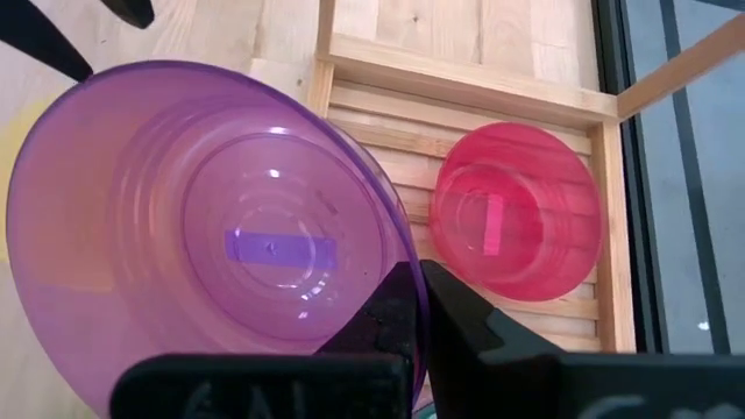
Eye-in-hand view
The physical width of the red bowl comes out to 118 mm.
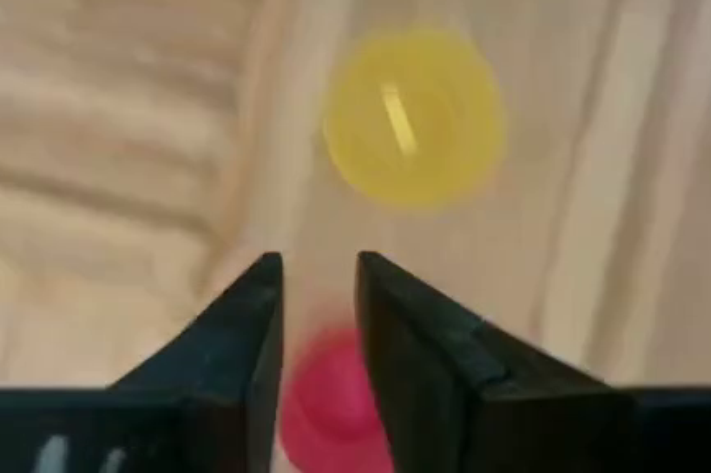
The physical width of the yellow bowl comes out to 119 mm.
